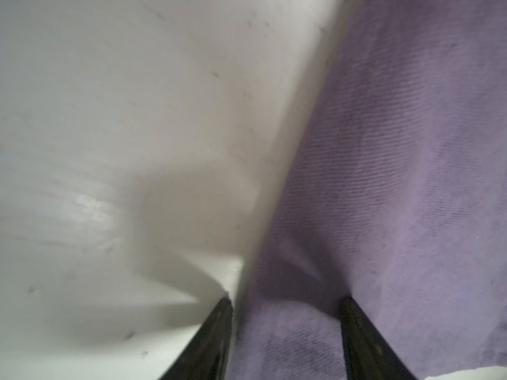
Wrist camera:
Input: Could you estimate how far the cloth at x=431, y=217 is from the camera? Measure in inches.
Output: Roughly 4.0 inches
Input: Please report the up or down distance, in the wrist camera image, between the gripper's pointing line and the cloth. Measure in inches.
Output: 1.2 inches up
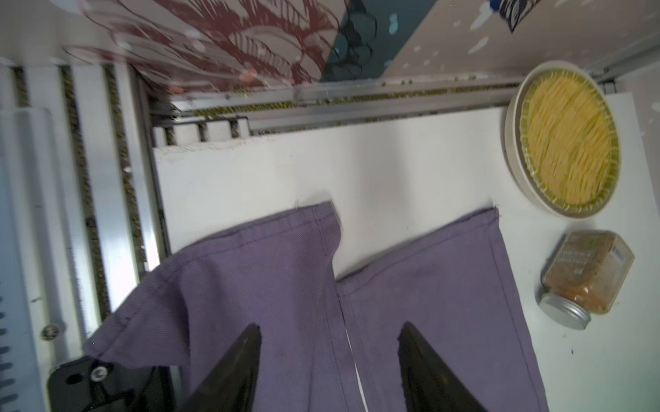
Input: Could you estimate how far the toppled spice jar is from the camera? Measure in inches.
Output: Roughly 10.5 inches
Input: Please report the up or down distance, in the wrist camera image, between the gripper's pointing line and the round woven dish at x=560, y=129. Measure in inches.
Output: 1.1 inches up
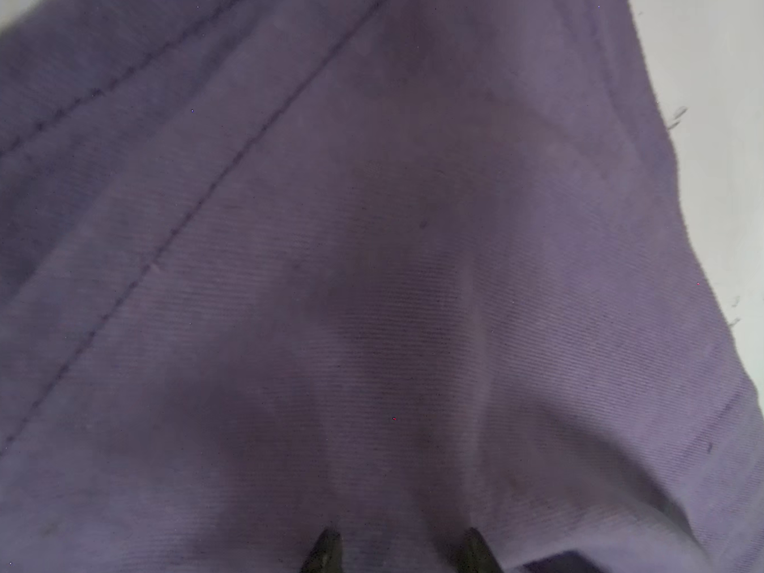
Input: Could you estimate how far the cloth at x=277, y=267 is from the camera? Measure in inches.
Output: Roughly 3.8 inches
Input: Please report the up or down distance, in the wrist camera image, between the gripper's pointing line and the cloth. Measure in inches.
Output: 2.3 inches up
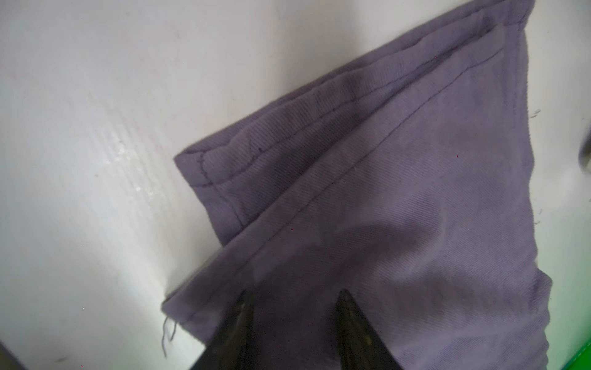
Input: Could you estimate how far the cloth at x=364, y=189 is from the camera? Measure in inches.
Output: Roughly 4.1 inches
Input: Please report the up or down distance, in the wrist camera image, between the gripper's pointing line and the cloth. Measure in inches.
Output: 1.5 inches up
